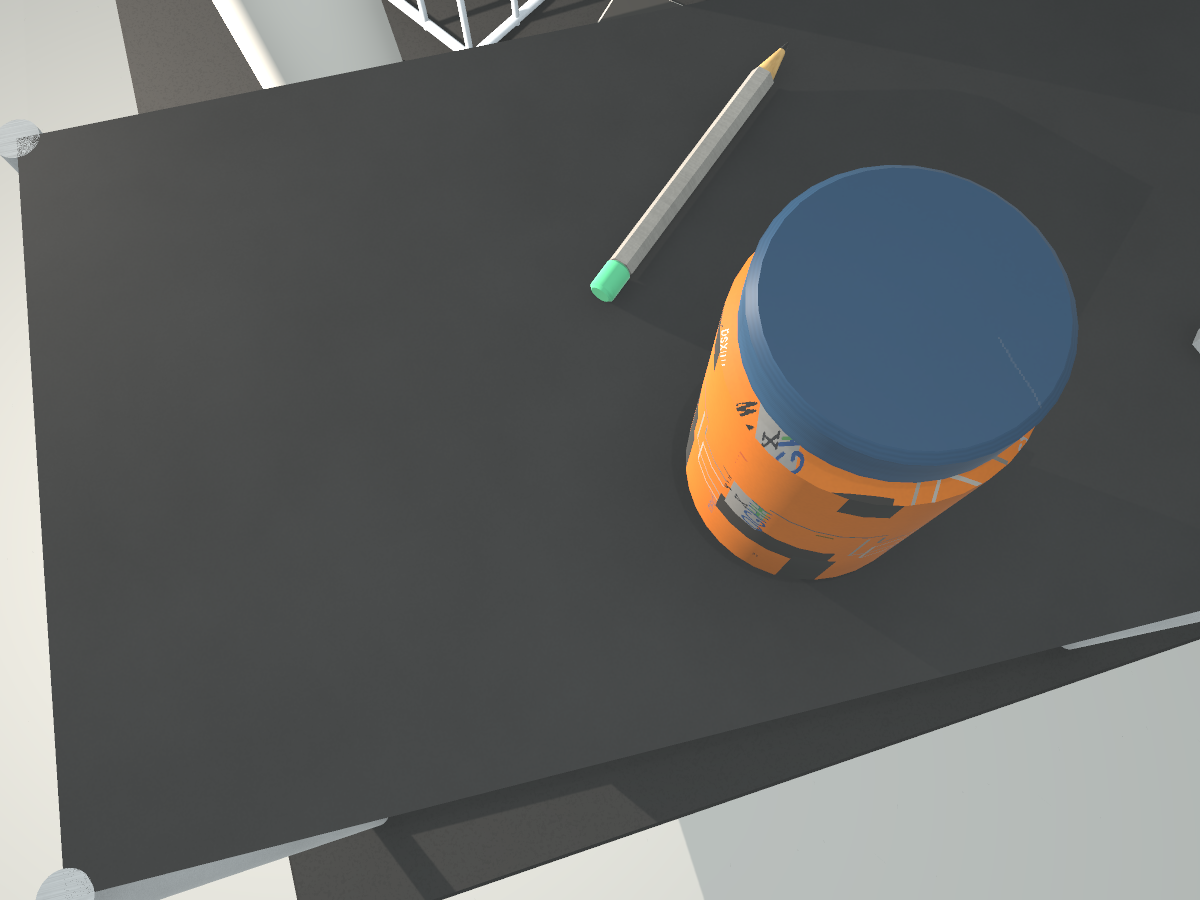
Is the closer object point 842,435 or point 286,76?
point 842,435

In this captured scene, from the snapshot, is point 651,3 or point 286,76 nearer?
point 286,76

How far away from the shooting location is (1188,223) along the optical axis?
0.980ft

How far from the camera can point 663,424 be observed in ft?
0.92

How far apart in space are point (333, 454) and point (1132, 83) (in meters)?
0.29

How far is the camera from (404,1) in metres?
0.75

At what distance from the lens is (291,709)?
0.26 m

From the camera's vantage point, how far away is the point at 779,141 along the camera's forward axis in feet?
1.01

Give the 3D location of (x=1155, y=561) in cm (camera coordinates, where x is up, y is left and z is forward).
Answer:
(-3.1, -15.6, 26.6)

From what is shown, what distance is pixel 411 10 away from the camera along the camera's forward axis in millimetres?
743

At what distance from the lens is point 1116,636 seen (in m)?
0.54

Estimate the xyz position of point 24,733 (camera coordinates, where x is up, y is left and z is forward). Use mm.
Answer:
(-369, 750, 1232)

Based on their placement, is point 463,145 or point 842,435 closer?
point 842,435

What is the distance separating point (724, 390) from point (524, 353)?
0.11 metres

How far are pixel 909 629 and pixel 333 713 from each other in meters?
0.16

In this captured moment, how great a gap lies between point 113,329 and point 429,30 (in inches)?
21.16

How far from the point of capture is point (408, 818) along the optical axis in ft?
1.88
